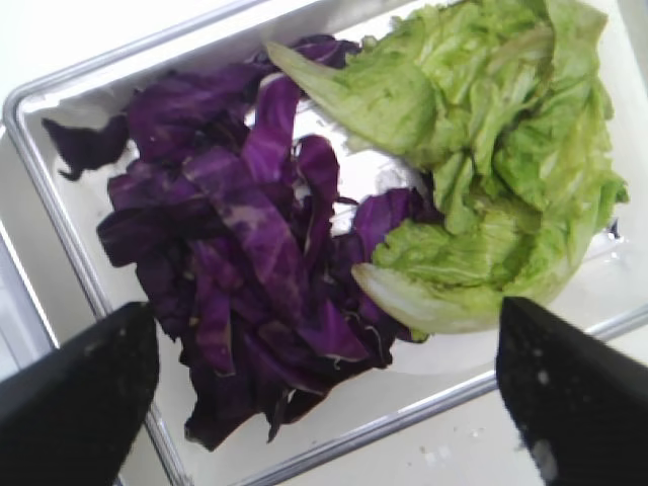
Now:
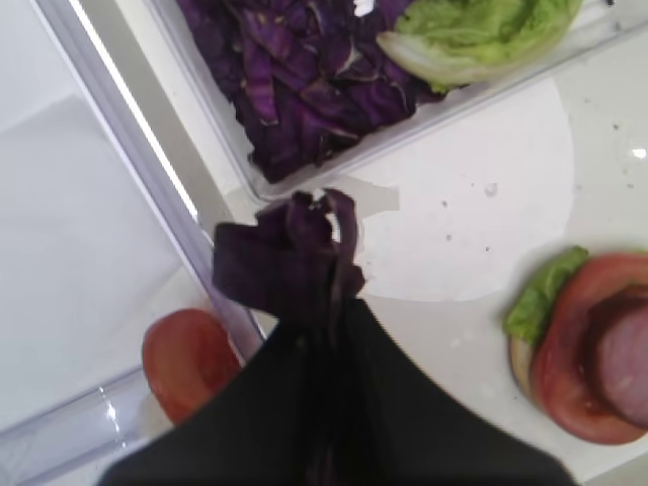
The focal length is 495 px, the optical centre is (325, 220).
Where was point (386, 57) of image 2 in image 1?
[362, 292]
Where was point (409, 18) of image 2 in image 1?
[390, 246]
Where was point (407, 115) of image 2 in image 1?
[382, 365]
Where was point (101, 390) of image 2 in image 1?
out of view
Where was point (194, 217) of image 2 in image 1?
hidden
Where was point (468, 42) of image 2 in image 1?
[454, 282]
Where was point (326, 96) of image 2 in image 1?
[289, 338]
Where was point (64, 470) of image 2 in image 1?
out of view
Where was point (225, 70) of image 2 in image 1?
[170, 307]
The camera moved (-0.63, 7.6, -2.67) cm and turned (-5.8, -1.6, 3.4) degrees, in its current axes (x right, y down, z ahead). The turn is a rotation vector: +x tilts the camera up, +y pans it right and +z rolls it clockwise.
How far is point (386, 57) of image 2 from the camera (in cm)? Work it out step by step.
Same point in image 1: (362, 292)
Lens distortion: small
With the camera's turn undone = (362, 292) rotated by (5.8, 1.6, -3.4) degrees = (378, 239)
Disparity in y = 239 - 57 = 182 px
Pixels from centre = 239 - 220 = 19 px
Depth = (focal length * move down - pixels from centre * move ahead) / disparity = (495 * 7.6 - 19 * (-2.67)) / 182 = (3762 - (-50.73)) / 182 = 3812.73 / 182 = 20.9 cm
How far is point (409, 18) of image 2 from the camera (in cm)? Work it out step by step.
Same point in image 1: (390, 246)
Lens distortion: small
With the camera's turn undone = (390, 246) rotated by (5.8, 1.6, -3.4) degrees = (404, 192)
Disparity in y = 192 - 18 = 174 px
Pixels from centre = 192 - 220 = -28 px
Depth = (focal length * move down - pixels from centre * move ahead) / disparity = (495 * 7.6 - (-28) * (-2.67)) / 174 = (3762 - 74.76) / 174 = 3687.24 / 174 = 21.2 cm
